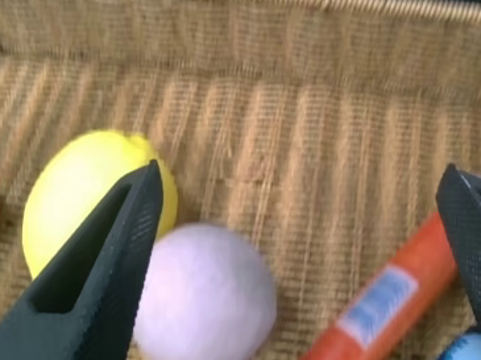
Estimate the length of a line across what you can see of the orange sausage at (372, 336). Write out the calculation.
Real size ≈ 2.5 cm
Edge pixels: (345, 311), (389, 351)
Apparent size = √((389 − 345)² + (351 − 311)²) = 59 px
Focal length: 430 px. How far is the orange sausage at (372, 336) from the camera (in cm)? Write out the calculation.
Distance from the camera = focal length × real size ÷ apparent size = 430 × 2.5 ÷ 59 = 18.2 cm
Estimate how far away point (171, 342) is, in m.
0.17
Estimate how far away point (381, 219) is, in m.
0.25
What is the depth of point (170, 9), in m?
0.25
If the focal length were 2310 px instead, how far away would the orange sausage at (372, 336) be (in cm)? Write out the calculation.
Distance from the camera = focal length × real size ÷ apparent size = 2310 × 2.5 ÷ 59 = 97.9 cm
